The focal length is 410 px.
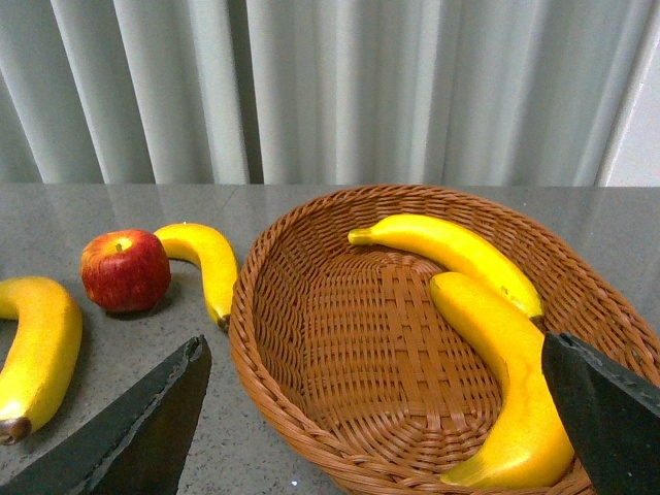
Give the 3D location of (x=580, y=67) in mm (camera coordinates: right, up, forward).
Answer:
(351, 261, 573)

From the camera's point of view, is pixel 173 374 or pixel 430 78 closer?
pixel 173 374

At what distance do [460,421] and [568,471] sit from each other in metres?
0.07

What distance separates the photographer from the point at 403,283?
38.0 cm

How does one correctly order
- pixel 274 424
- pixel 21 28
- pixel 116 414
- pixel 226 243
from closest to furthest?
pixel 116 414 < pixel 274 424 < pixel 226 243 < pixel 21 28

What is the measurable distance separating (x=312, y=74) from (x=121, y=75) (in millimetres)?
279

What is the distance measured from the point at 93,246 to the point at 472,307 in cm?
31.2

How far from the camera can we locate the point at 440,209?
0.42 metres

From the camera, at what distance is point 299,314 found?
336 mm

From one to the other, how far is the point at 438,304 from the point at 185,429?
0.27 metres

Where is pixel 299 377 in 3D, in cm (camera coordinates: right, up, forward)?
(-2.1, -8.5, 27.6)

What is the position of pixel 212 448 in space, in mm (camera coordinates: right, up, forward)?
(-72, -119, 248)

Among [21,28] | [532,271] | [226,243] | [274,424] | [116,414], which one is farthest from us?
[21,28]

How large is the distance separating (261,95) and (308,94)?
7.4 centimetres

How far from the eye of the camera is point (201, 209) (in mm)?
556

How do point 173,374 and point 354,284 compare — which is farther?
point 354,284

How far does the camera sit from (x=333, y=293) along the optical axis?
0.37m

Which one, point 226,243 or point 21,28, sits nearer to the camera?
point 226,243

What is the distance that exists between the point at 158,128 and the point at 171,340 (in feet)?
1.30

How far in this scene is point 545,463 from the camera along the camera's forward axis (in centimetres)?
18.7

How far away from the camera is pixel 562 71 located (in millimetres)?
581

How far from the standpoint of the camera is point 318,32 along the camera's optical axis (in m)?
0.56

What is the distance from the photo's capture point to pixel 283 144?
0.63 meters
